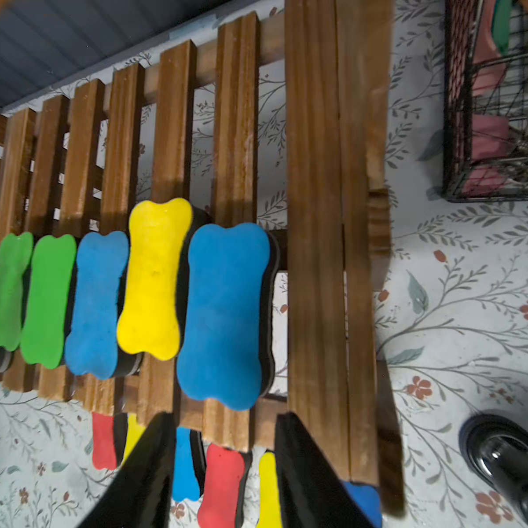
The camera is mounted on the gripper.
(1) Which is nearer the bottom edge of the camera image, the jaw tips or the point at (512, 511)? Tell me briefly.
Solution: The point at (512, 511) is closer to the bottom edge than the jaw tips.
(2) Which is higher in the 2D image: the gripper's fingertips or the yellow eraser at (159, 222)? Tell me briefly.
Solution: The yellow eraser at (159, 222) is higher in the 2D image.
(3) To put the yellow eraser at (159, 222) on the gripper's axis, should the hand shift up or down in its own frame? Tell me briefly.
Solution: Move up.
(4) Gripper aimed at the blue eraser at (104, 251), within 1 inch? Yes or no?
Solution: No
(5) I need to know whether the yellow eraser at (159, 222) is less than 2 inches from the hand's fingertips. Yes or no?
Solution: No
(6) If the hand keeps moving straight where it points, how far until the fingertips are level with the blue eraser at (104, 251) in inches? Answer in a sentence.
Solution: Counting only the direction the gripper points, the blue eraser at (104, 251) is ahead of the jaw tips by 3.2 inches.
